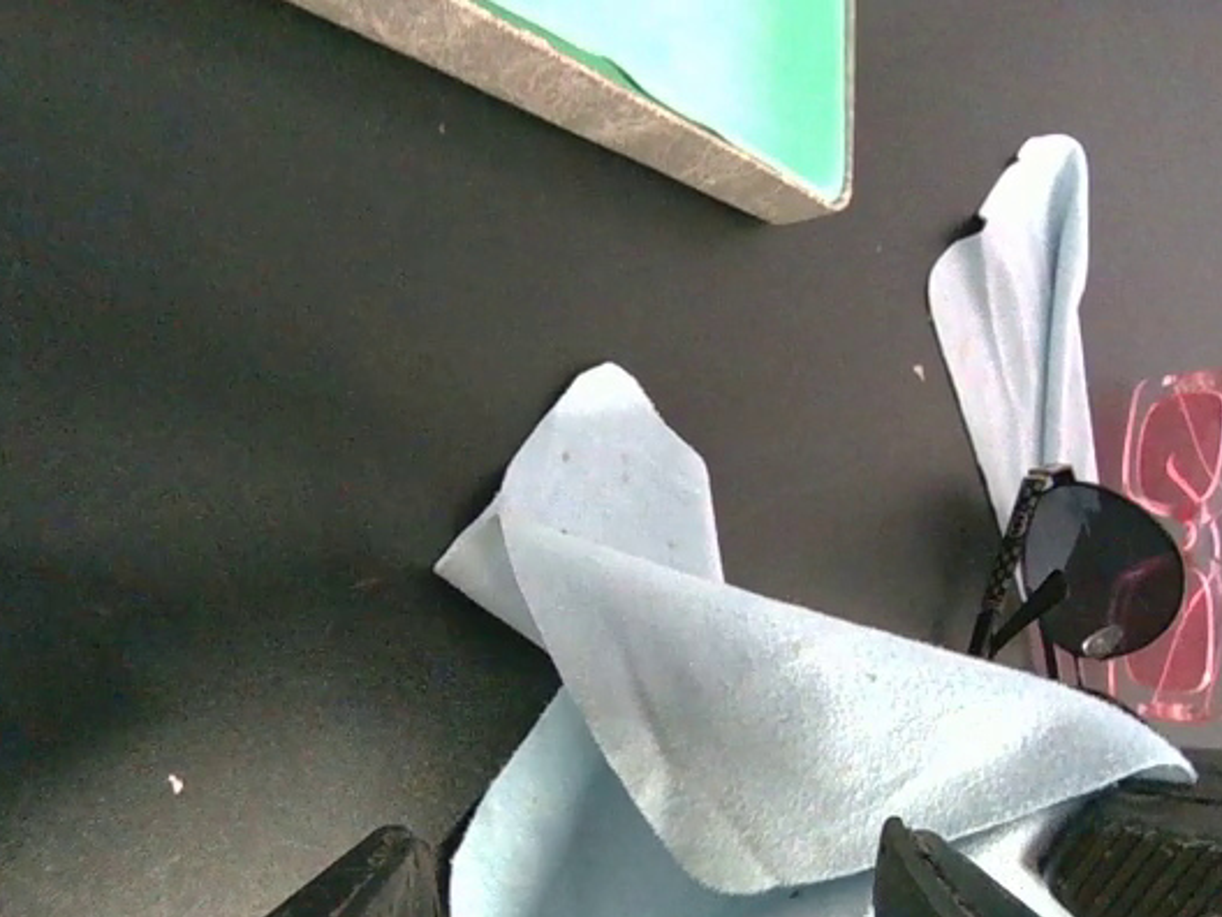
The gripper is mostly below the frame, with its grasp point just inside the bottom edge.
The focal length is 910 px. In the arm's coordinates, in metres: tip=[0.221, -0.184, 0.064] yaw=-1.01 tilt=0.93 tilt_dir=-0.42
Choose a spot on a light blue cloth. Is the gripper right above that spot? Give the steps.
Light blue cloth: pixel (612, 857)
Spot straight below the gripper: (371, 791)
Offset right in the picture ≈ 0.041 m
Offset up in the picture ≈ -0.017 m
Picture right, in the arm's axes = (cos(yaw), sin(yaw)) = (cos(-1.01), sin(-1.01)) = (0.532, -0.847)
Picture up, in the arm's axes = (-sin(yaw), cos(yaw)) = (0.847, 0.532)
Move = offset right * picture right + offset up * picture up = 0.041 * (0.532, -0.847) + (-0.017) * (0.847, 0.532) = (0.007, -0.044) m
New position = tip + move = (0.221, -0.184) + (0.007, -0.044) = (0.228, -0.228) m
Distance to move = sqrt(0.007^2 + (-0.044)^2) = 0.045 m
Lined up (within 0.02 m)? 0.045 >= 0.02, so no
